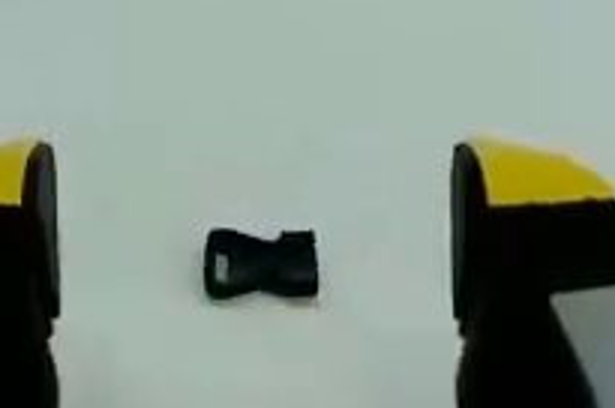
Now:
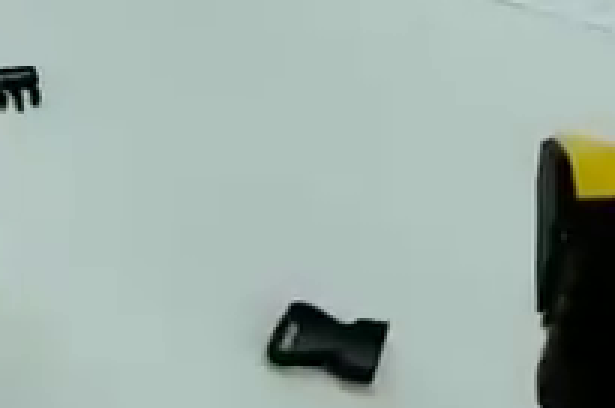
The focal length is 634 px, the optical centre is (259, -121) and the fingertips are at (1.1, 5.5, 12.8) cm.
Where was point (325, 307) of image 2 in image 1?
[244, 229]
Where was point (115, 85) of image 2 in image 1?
out of view
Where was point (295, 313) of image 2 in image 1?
[218, 242]
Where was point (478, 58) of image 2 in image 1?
out of view
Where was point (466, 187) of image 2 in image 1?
[337, 85]
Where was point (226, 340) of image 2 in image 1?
[159, 282]
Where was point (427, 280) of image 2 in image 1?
[334, 181]
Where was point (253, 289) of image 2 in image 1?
[165, 225]
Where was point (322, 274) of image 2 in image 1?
[225, 197]
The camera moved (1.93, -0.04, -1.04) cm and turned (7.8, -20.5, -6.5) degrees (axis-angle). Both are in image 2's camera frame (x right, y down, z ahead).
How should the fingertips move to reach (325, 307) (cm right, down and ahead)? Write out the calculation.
Match in image 1: (244, 229)
Lens distortion: too large to triangulate
Estimated depth ~ 16.0 cm
Right of the camera ~ 2.0 cm
Down from the camera ~ 13.1 cm
Offset = (right, down, depth) - fingertips = (2.0, 13.1, 16.0) - (1.1, 5.5, 12.8) = (0.9, 7.6, 3.2) cm
If I closed now, would that point be between the fingertips? no
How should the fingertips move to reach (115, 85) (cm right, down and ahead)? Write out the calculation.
Match in image 1: out of view, so can't triangulate
Estimated depth ~ 28.5 cm
Right of the camera ~ -6.8 cm
Down from the camera ~ 9.8 cm
Offset = (right, down, depth) - fingertips = (-6.8, 9.8, 28.5) - (1.1, 5.5, 12.8) = (-7.9, 4.3, 15.7) cm
If I closed now, would that point be between the fingertips? no
